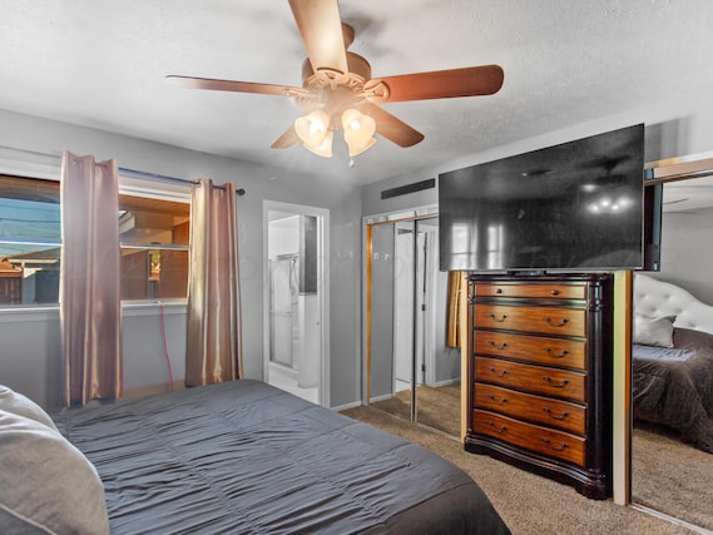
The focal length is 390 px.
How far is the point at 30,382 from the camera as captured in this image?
2493 mm

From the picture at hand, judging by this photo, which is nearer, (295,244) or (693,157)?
(693,157)

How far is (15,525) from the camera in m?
0.79

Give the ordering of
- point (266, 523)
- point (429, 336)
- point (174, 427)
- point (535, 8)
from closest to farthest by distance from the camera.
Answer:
point (266, 523) → point (535, 8) → point (174, 427) → point (429, 336)

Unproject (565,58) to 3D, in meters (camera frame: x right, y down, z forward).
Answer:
(0.99, -0.99, 1.86)

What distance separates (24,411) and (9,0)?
4.95ft

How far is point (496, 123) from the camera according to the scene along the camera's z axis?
2.63 meters

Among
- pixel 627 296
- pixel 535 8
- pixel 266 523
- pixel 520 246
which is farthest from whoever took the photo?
pixel 520 246

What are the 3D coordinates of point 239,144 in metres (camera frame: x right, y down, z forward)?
(-0.89, -0.94, 3.02)

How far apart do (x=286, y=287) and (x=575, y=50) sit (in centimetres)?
342

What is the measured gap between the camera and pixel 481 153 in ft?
10.4

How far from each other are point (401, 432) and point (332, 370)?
0.94m

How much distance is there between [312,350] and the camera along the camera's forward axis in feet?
13.7

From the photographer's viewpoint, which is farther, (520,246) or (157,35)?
(520,246)

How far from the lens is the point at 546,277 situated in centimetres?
256

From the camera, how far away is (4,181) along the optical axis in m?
2.58

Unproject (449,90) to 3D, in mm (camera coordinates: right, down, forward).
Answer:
(360, -686, 1518)

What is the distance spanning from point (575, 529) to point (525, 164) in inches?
86.2

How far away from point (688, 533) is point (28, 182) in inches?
175

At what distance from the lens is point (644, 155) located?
2254mm

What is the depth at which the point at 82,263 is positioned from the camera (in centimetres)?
257

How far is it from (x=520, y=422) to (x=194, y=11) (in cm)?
295

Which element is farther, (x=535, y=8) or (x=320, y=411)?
(x=320, y=411)
